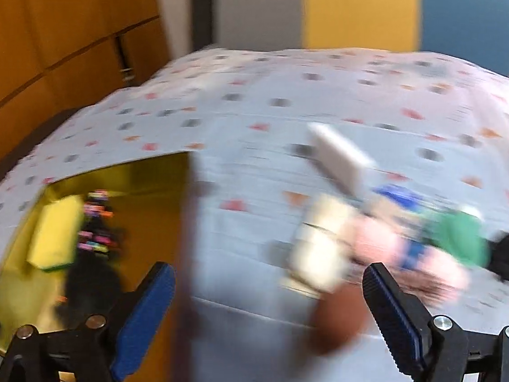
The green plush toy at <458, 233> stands 3.5 cm high.
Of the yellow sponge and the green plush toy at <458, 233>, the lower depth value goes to the green plush toy.
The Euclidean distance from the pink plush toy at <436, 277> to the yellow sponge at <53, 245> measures 43.0 cm.
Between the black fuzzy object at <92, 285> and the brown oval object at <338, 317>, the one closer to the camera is the brown oval object.
